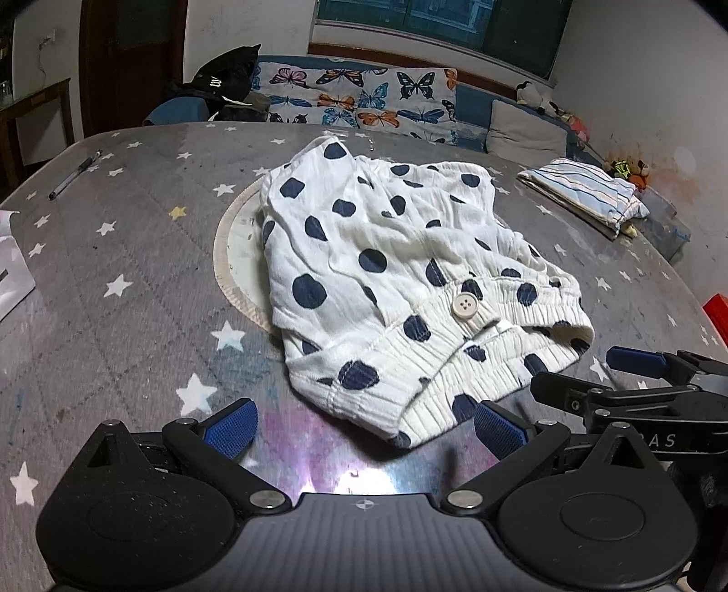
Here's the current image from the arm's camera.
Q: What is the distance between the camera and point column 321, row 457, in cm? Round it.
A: 15 cm
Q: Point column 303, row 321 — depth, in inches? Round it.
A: 7 in
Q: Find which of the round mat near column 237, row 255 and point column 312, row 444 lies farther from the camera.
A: the round mat near column 237, row 255
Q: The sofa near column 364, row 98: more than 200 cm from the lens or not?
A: no
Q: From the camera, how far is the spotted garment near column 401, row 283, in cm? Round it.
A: 22 cm
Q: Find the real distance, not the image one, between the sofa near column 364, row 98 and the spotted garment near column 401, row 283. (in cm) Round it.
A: 176 cm
